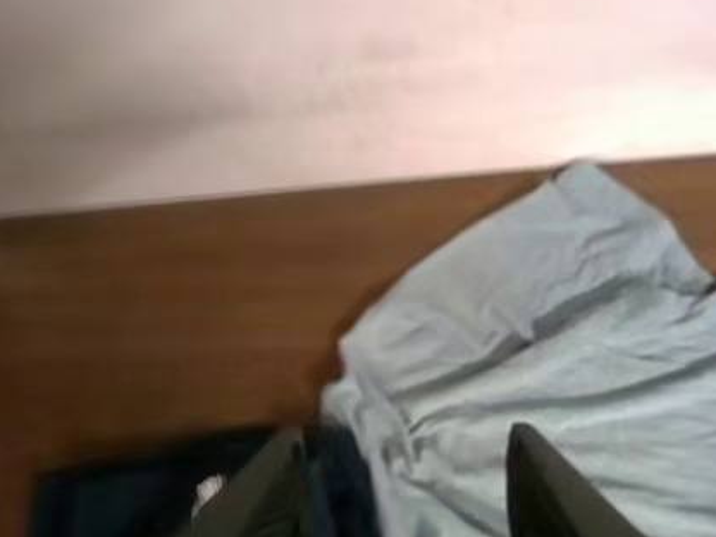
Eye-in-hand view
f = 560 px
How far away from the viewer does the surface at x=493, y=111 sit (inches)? 16.0 inches
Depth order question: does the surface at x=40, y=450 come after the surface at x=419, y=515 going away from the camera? yes
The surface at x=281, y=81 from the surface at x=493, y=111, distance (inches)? 6.1 inches
